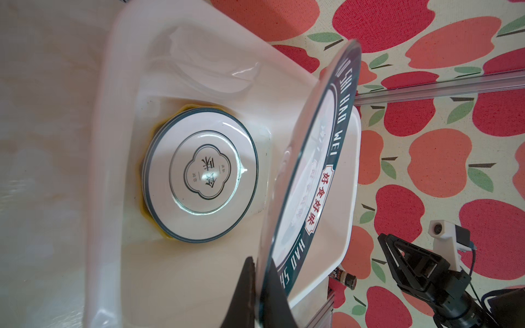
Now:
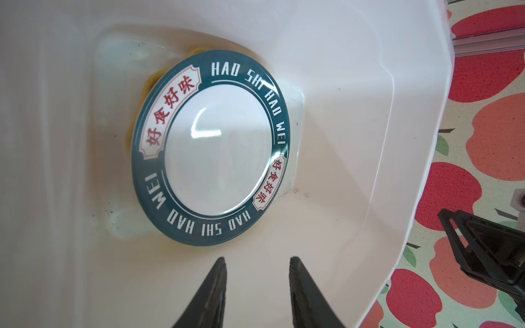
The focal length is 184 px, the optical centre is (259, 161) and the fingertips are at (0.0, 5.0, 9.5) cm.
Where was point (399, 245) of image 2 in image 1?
[341, 245]
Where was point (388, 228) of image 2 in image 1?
[333, 233]
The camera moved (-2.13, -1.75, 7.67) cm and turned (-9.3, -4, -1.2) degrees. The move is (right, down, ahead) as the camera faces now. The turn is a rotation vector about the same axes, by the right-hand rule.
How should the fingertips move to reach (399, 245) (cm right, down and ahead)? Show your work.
Match in image 1: (341, 245)
Lens distortion: small
With the camera's turn undone = (341, 245) rotated by (9.3, 4, 1.2) degrees = (350, 215)
Parallax in x = 350 - 399 = -49 px
Pixels from centre = 350 - 259 = 91 px
Depth = (focal length * move right - pixels from centre * move ahead) / parallax = (184 * (-2.13) - 91 * 7.67) / (-49) = (-391.92 - 697.97) / (-49) = -1089.89 / (-49) = 22.2 cm
Right of the camera: about 17.1 cm
Down from the camera: about 9.6 cm
Offset = (right, down, depth) - fingertips = (17.1, 9.6, 22.2) - (0.0, 5.0, 9.5) = (17.1, 4.6, 12.7) cm
Would the fingertips close on that exact spot? no
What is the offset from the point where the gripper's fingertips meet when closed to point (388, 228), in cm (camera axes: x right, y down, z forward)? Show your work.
Match in image 1: (333, 233)
Lens distortion: small
With the camera's turn undone = (333, 233) rotated by (9.3, 4, 1.2) degrees = (343, 204)
Parallax in x = 343 - 388 = -45 px
Pixels from centre = 343 - 259 = 84 px
Depth = (focal length * move right - pixels from centre * move ahead) / parallax = (184 * (-2.13) - 84 * 7.67) / (-45) = (-391.92 - 644.28) / (-45) = -1036.2 / (-45) = 23.0 cm
Right of the camera: about 16.2 cm
Down from the camera: about 8.0 cm
Offset = (right, down, depth) - fingertips = (16.2, 8.0, 23.0) - (0.0, 5.0, 9.5) = (16.2, 3.0, 13.5) cm
Would the fingertips close on that exact spot? no
